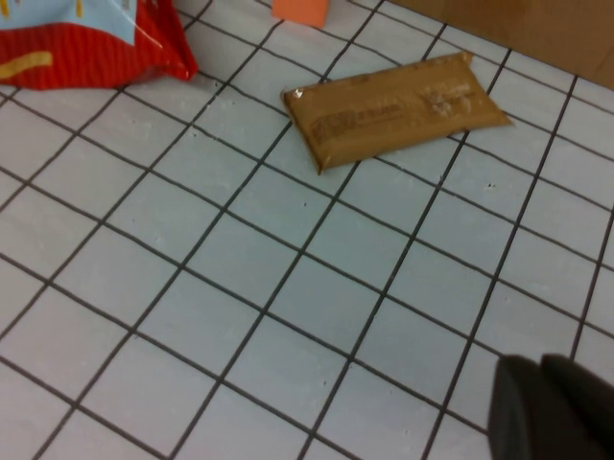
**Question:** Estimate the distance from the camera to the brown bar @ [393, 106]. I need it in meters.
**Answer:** About 0.339 m

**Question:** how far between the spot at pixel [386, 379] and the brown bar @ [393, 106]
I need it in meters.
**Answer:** About 0.159 m

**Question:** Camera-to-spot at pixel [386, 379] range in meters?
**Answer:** About 0.270 m

